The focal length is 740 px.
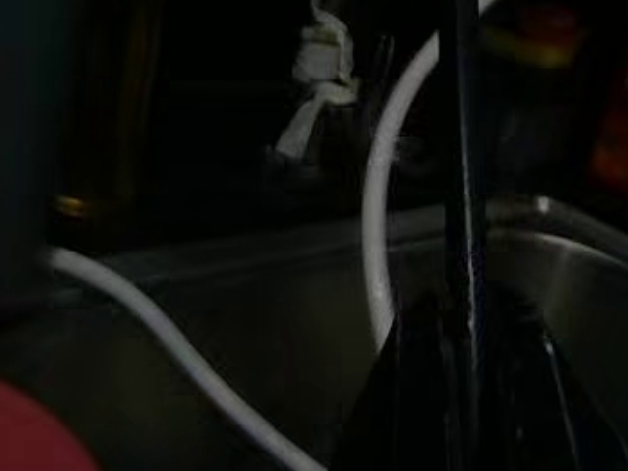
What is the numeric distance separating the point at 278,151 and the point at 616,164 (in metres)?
0.34

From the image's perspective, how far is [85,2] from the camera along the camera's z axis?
31.5 cm

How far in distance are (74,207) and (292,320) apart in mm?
153

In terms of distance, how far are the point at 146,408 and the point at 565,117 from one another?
439 mm

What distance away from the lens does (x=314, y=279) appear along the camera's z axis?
0.49 m

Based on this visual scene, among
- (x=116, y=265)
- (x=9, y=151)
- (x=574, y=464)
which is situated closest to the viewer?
(x=574, y=464)

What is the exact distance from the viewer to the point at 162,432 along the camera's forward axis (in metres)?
0.45

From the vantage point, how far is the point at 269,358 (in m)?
0.49

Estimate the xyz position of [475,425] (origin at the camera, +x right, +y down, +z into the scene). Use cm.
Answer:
(1.8, 2.1, 8.3)

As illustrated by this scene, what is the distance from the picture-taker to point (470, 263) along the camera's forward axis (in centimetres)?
9.4

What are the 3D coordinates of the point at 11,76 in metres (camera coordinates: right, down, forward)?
(-0.118, -0.063, 0.298)

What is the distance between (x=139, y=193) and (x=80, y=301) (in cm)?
8.5

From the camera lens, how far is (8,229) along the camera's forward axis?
1.105 ft

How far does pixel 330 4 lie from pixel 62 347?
0.840ft

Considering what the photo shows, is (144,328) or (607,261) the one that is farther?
(607,261)

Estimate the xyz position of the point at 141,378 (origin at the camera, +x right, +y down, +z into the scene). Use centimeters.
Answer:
(-9.3, 7.7, 42.2)

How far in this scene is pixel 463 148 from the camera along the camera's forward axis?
0.313 feet

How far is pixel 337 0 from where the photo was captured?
46.4cm

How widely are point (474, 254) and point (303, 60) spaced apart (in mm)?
399

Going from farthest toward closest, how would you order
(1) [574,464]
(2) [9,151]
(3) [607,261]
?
(3) [607,261] → (2) [9,151] → (1) [574,464]

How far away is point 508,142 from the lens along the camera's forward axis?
61.6 cm

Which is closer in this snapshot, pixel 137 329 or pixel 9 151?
pixel 9 151

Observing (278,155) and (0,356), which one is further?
(278,155)
